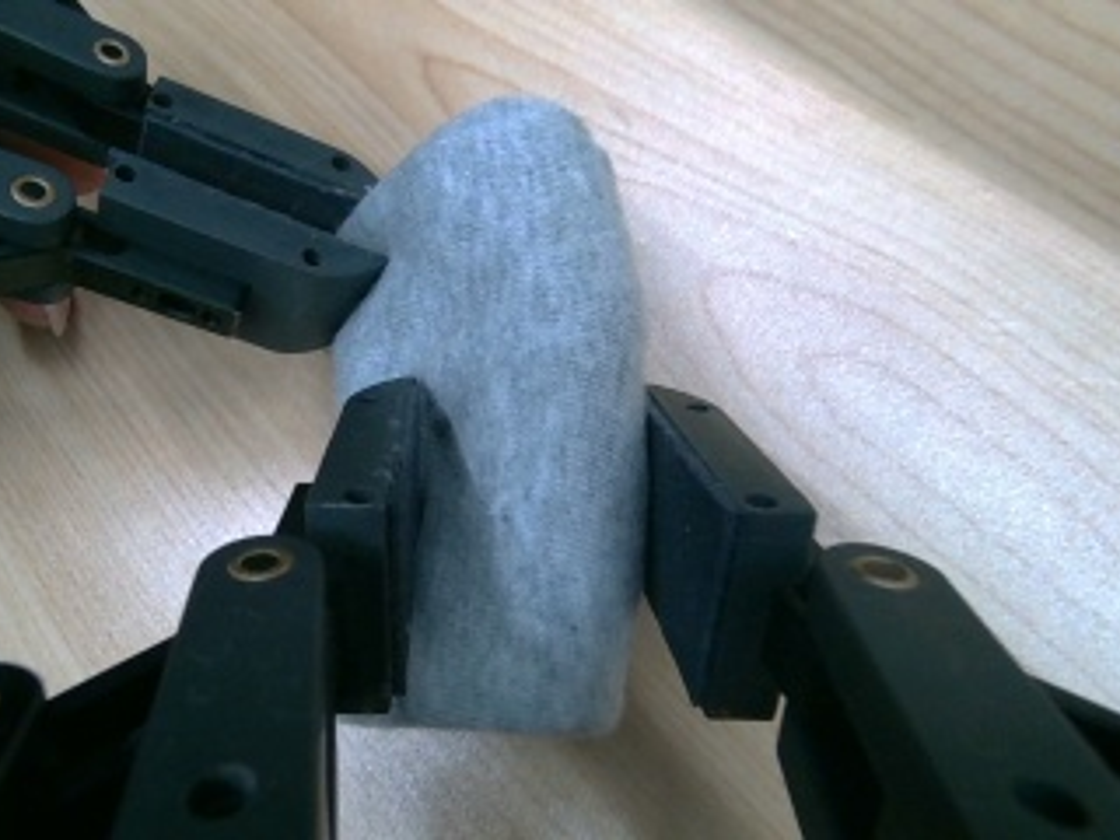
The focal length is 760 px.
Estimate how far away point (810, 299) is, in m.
0.123
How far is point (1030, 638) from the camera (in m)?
0.102
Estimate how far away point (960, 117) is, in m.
0.126
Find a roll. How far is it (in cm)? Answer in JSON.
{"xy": [516, 316], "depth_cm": 8.2}
